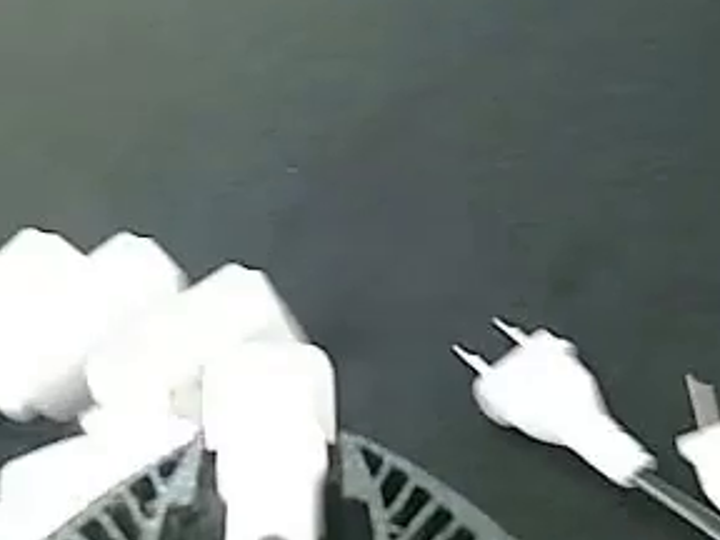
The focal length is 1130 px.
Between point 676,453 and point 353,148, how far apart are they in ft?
0.43

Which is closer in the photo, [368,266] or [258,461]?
[258,461]

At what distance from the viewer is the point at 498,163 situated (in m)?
0.31

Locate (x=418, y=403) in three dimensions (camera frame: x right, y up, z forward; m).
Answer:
(0.014, -0.033, 0.277)

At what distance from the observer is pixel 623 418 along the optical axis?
261 millimetres

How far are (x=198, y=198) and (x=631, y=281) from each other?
0.13m

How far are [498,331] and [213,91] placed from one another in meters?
0.14

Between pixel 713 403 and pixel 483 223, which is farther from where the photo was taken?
pixel 483 223

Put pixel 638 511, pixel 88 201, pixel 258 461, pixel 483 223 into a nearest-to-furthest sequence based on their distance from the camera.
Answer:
1. pixel 258 461
2. pixel 638 511
3. pixel 483 223
4. pixel 88 201

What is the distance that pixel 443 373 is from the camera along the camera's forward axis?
280 mm

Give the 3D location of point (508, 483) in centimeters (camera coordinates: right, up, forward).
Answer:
(3.4, -4.9, 25.9)

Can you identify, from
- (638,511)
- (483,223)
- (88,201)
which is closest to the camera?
(638,511)

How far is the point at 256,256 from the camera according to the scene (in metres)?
0.32

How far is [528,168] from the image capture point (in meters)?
0.31

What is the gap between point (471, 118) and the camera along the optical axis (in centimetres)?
32.6

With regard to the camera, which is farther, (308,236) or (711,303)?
(308,236)

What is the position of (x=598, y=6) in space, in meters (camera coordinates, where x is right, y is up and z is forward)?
(0.071, 0.078, 0.339)

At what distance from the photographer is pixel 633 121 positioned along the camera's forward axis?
31.0 centimetres

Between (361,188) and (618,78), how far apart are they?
3.08 inches

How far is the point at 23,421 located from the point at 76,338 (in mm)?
30

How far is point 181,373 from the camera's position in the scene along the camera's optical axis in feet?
0.86

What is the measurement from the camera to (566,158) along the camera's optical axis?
30.9 centimetres

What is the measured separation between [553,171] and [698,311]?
0.06 m
